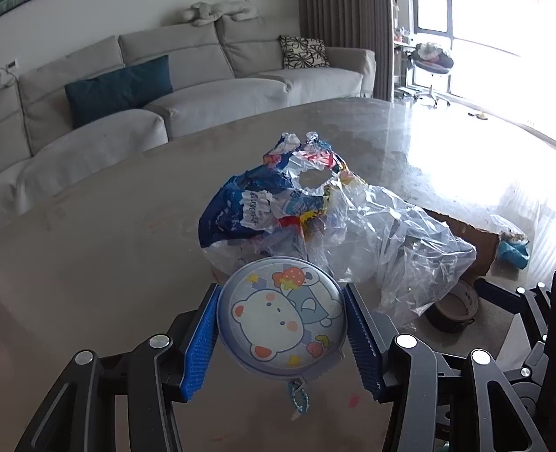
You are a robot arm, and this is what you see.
Of the two, pixel column 354, row 51 and pixel column 361, row 316, which is closest to the camera? Pixel column 361, row 316
Of the two, pixel column 114, row 275 and pixel column 303, row 435, which is closest to the camera? Pixel column 303, row 435
Of the two, pixel column 141, row 74 and pixel column 316, row 292, which is closest to the camera? Pixel column 316, row 292
Estimate how far from the lens pixel column 53, row 189 is. Answer in m. 0.782m
Say how far pixel column 53, row 189 is from pixel column 303, row 435. Answer in m. 1.157m
